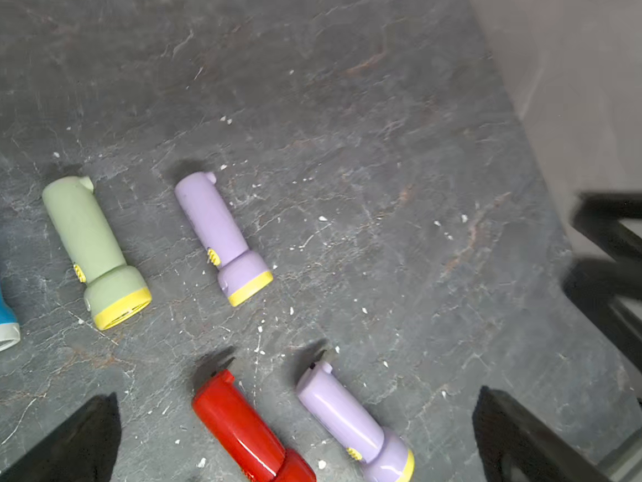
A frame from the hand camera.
From the camera, how far is the spot at pixel (66, 184)? -> 11.6 in.
Estimate depth: the spot at pixel (135, 288). -> 11.6 in.
how far apart the spot at pixel (128, 450) and the spot at pixel (66, 184) -> 8.3 in.
The spot at pixel (449, 415): how much farther than the spot at pixel (99, 324)? -> 6.1 in.
what is distance of the spot at pixel (128, 450) to the camera -> 12.1 in.
